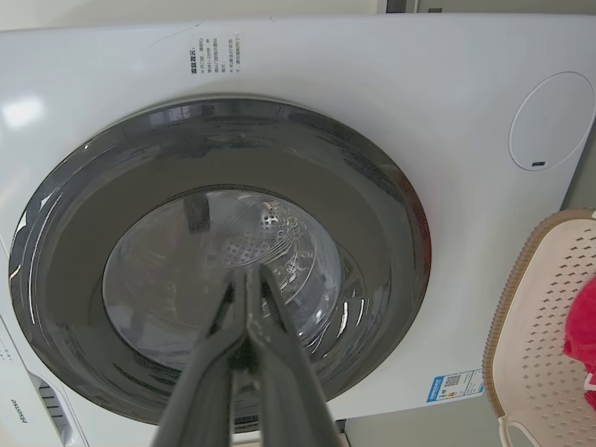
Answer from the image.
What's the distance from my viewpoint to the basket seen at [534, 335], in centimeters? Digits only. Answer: 52.4
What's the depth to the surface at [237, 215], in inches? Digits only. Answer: 18.5
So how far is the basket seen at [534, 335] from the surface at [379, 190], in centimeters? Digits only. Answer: 30.1
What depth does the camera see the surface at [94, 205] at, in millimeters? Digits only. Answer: 358
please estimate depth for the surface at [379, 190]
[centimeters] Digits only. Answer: 43.0
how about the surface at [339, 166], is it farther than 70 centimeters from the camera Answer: No.
